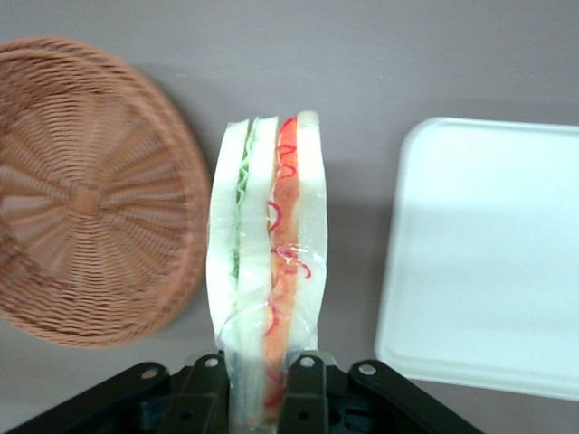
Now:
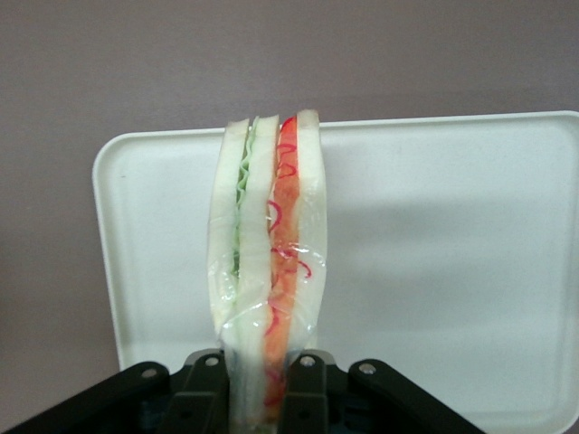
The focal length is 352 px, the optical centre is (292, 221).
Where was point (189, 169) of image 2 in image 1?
[480, 152]
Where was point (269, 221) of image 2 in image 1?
moved
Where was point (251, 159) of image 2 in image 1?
moved
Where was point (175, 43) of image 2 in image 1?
[497, 44]
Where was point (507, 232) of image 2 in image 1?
out of view
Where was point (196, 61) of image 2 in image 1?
[512, 61]
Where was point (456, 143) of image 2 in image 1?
out of view
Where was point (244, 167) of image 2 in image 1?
moved
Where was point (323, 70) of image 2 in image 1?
out of view
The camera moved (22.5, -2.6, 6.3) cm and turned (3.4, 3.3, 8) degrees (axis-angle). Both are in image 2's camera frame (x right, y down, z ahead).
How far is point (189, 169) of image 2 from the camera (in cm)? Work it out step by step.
Match in image 1: (480, 152)
Lens distortion: small
Without the rotation = (480, 152) rotated by (-3.4, -3.3, -8) degrees = (443, 152)
Disparity in x = 443 - 189 = 254 px
Pixels from centre = 443 - 292 = 151 px
Depth = (focal length × move right - pixels from centre × move ahead) / disparity = (352 × 22.5 - 151 × 6.3) / 254 = (7920 - 951.3) / 254 = 6968.7 / 254 = 27.4 cm
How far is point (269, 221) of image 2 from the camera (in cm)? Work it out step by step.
Match in image 1: it moved, so can't triangulate
Depth by eye ≈ 12.9 cm
